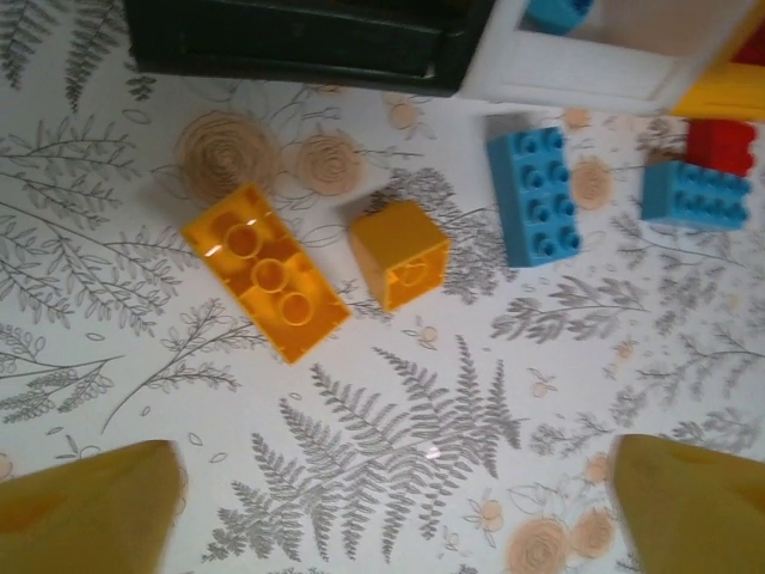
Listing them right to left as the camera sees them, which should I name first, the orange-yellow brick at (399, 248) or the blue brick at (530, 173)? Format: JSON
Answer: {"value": "the blue brick"}
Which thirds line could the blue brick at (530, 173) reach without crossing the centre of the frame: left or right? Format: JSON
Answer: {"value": "right"}
